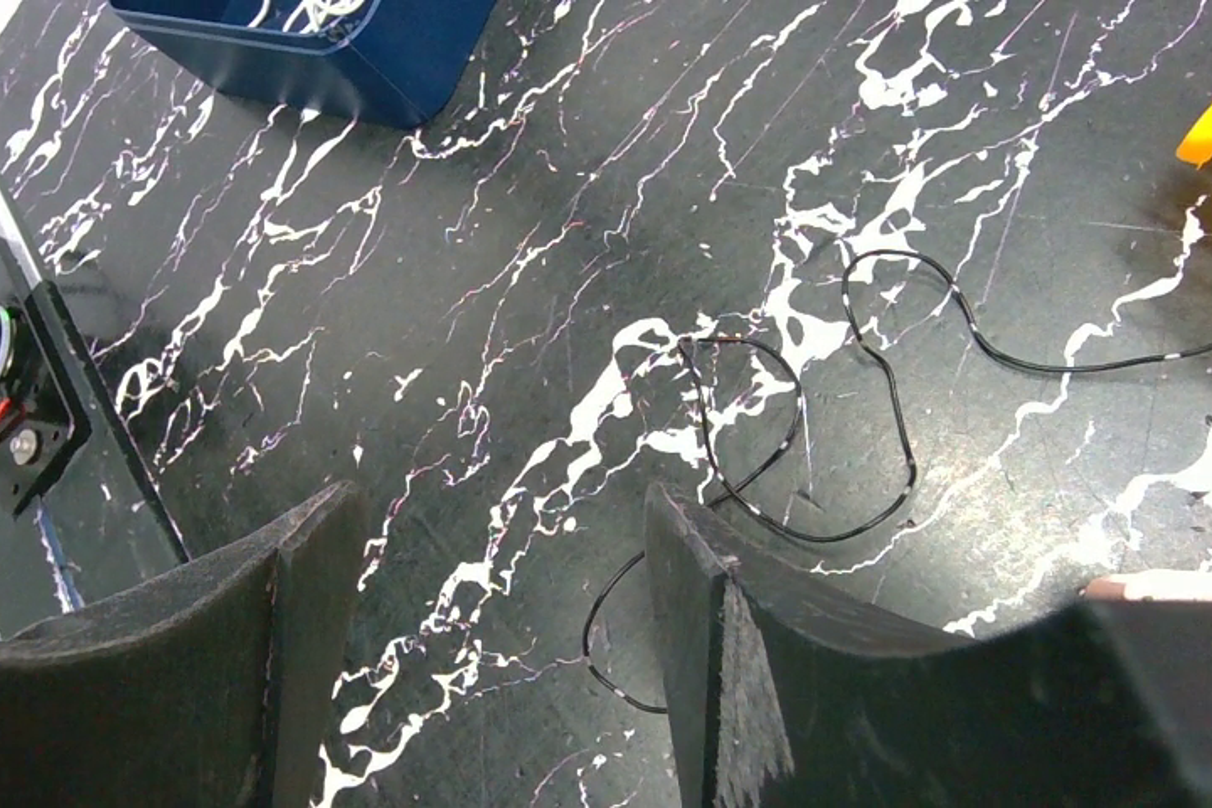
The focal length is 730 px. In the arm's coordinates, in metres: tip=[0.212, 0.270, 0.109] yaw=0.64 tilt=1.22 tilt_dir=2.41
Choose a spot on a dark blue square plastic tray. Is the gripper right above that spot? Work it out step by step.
Dark blue square plastic tray: pixel (371, 71)
Where the gripper would land: (653, 543)
Offset right in the picture ≈ -0.090 m
Offset up in the picture ≈ 0.183 m
Picture right, in the arm's axes = (cos(yaw), sin(yaw)) = (cos(0.64), sin(0.64)) = (0.802, 0.597)
Picture up, in the arm's axes = (-sin(yaw), cos(yaw)) = (-0.597, 0.802)
Move = offset right * picture right + offset up * picture up = -0.090 * (0.802, 0.597) + 0.183 * (-0.597, 0.802) = (-0.181, 0.093) m
Goal = tip + move = (0.212, 0.270) + (-0.181, 0.093) = (0.031, 0.363) m
Distance to move = sqrt((-0.181)^2 + 0.093^2) = 0.203 m
Lined up (within 0.02 m)? 0.203 >= 0.02, so no
